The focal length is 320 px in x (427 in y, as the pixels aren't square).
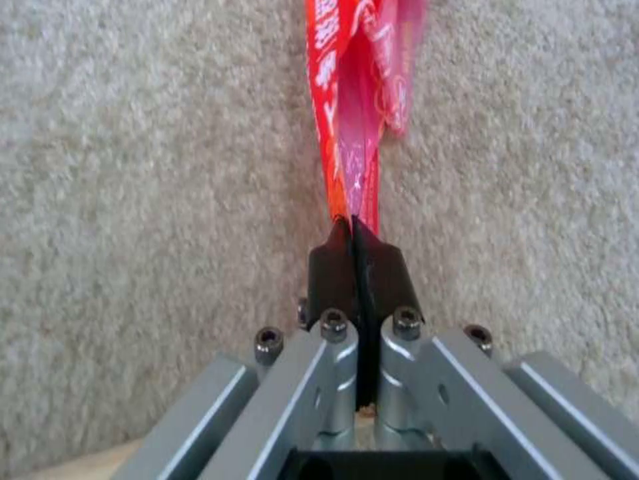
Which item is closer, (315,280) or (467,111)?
(315,280)

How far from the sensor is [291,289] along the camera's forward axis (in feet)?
0.427

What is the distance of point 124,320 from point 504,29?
222 millimetres

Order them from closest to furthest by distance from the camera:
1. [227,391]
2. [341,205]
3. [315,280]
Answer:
[227,391]
[315,280]
[341,205]

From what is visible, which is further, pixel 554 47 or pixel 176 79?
pixel 554 47

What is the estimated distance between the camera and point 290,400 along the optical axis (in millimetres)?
67

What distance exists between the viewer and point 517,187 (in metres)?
0.155

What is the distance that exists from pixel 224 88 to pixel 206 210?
48mm

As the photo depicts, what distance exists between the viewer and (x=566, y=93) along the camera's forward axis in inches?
6.90

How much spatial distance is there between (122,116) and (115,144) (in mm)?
11

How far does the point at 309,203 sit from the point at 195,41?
85mm

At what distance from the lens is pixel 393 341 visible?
0.289 feet

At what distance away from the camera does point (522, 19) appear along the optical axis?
18.7cm

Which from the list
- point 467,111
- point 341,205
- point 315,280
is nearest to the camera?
point 315,280

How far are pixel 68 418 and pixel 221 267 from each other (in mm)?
63

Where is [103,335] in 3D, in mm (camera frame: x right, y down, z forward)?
(-80, 27, 117)

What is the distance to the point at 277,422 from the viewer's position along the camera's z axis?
0.063 m

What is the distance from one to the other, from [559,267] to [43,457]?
0.210 metres

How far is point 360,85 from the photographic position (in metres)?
0.147

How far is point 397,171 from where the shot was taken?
0.493ft

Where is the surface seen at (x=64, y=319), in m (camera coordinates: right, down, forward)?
(-0.094, 0.022, 0.117)

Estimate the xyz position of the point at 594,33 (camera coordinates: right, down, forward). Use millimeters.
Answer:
(165, -93, 191)

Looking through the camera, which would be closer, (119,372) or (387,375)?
(387,375)
